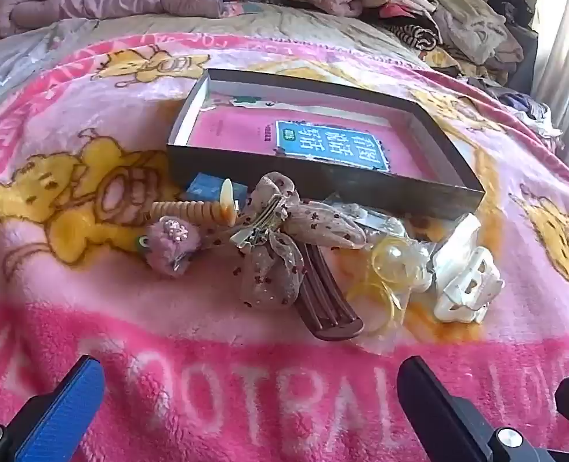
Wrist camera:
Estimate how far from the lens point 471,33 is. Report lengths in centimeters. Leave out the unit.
143.2
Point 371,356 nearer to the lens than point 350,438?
no
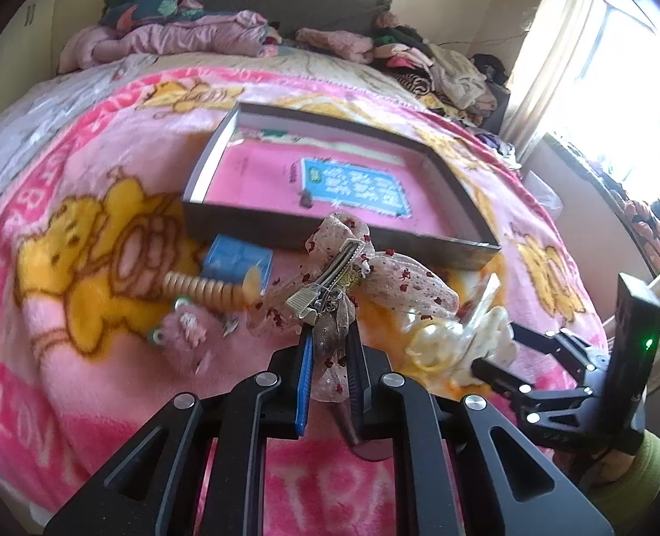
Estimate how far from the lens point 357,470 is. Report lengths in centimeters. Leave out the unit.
12.9
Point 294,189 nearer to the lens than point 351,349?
no
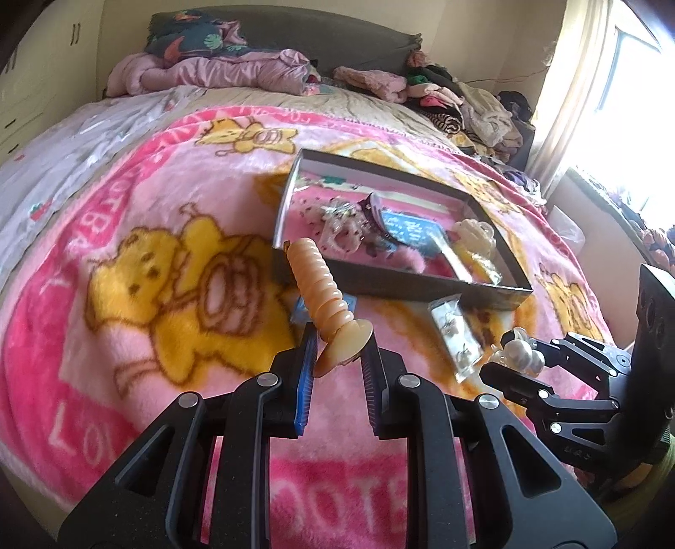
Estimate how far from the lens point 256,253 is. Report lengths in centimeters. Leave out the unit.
24.6
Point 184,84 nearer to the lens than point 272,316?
no
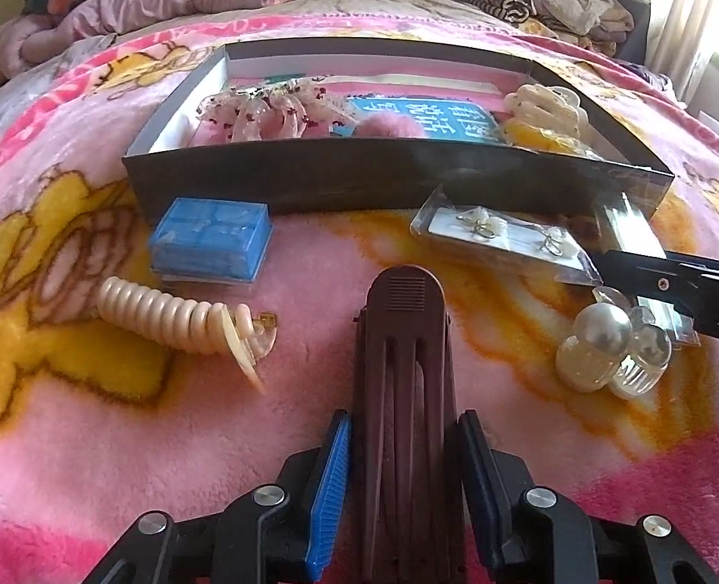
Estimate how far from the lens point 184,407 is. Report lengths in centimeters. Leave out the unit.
11.8
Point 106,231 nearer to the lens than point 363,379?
no
